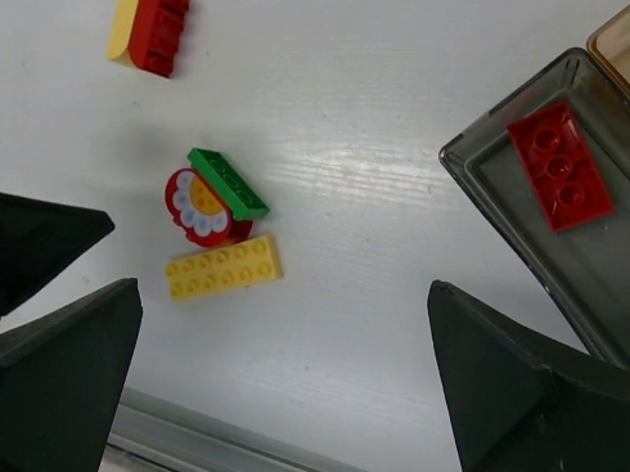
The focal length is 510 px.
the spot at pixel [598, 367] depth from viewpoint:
8.6 centimetres
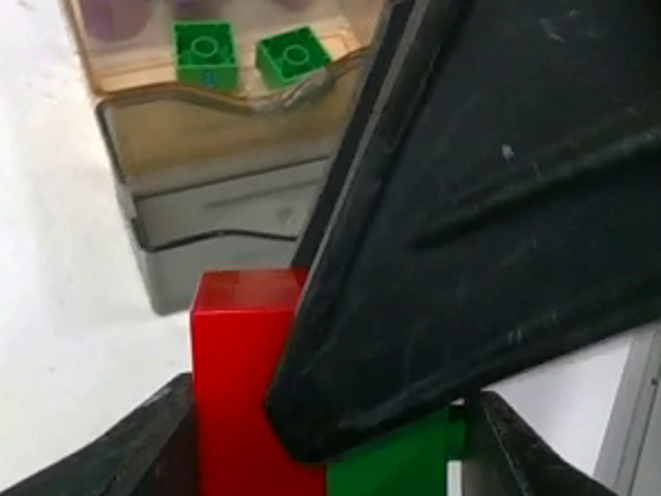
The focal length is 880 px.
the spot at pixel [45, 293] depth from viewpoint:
40.6 centimetres
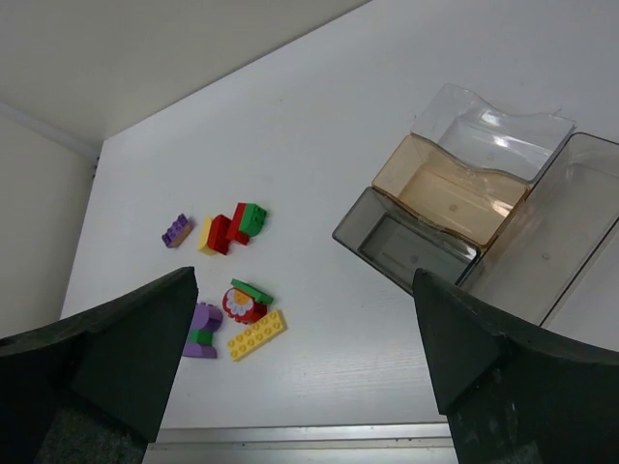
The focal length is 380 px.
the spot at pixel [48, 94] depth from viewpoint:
86.9 centimetres
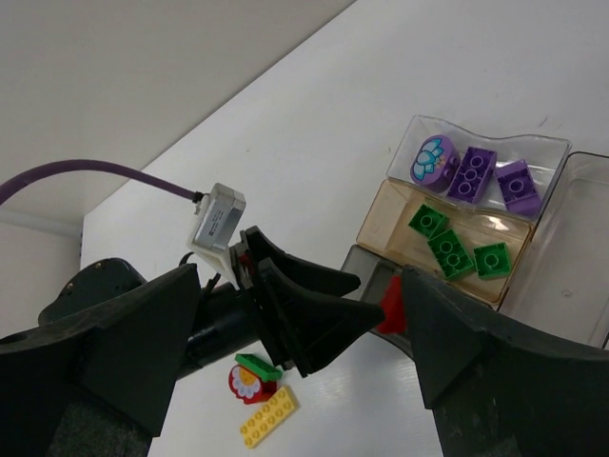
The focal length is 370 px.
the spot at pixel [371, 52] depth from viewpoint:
57.2 centimetres
